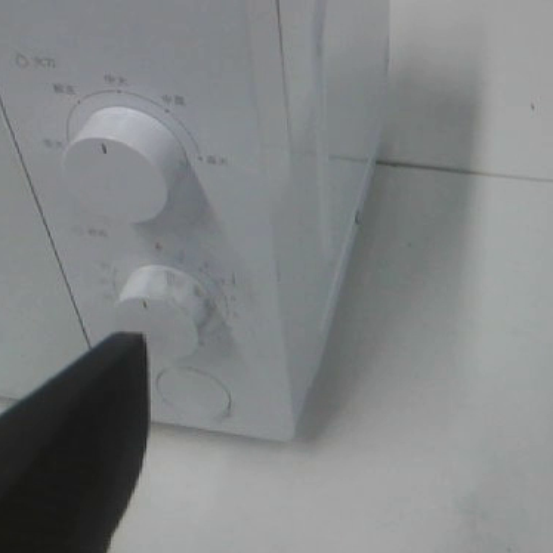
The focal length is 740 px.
Toward the white microwave at column 138, row 55, the knob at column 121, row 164 must move in the image in this vertical direction: up.
Centring the knob horizontally in the photo means moving it to the right.
Centring the white microwave at column 138, row 55 horizontally in the photo means moving it to the right.
